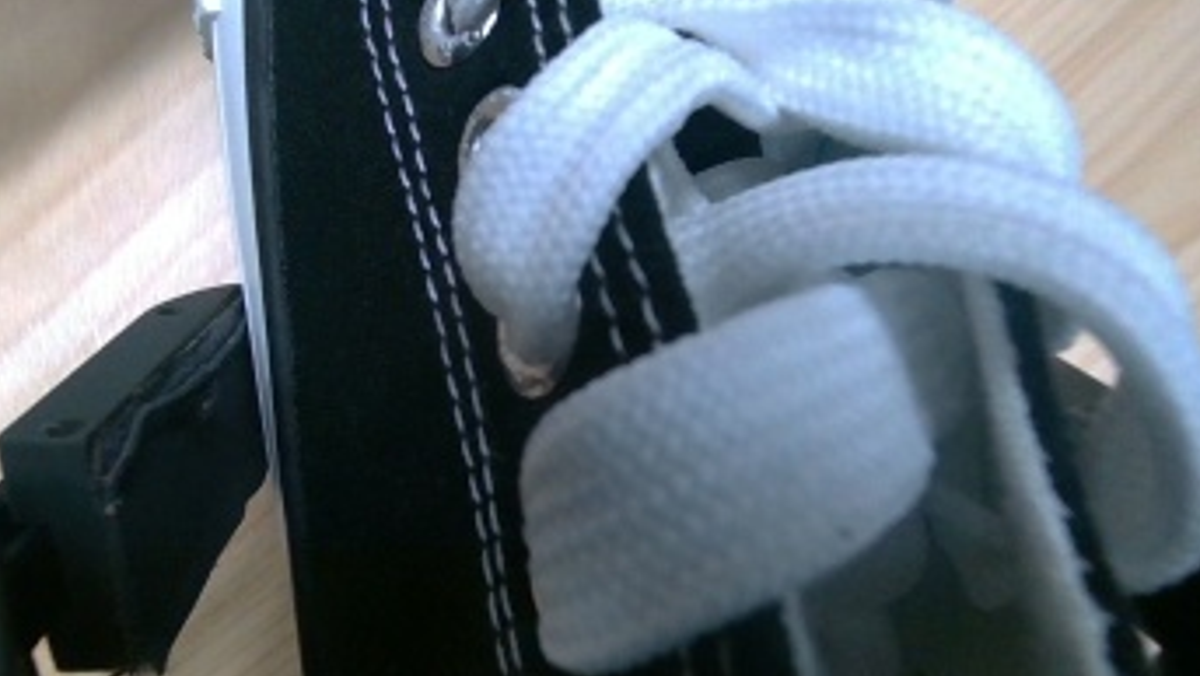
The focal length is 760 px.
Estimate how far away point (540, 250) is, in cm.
5.8
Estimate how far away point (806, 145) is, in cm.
6.3
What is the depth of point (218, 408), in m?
0.09
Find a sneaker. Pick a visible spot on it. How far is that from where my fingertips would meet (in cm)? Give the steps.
Where the fingertips would meet: pixel (544, 307), depth ≈ 10.8 cm
Sneaker: pixel (687, 250), depth ≈ 5.7 cm
Forward = object depth - fingertip depth = 5.7 - 10.8 = -5.1 cm
Right of the fingertips ≈ 0.9 cm
Down from the fingertips ≈ -0.2 cm
Total distance = √(forward² + right² + down²) = √((-5.1)² + 0.9² + (-0.2)²) = 5.2 cm
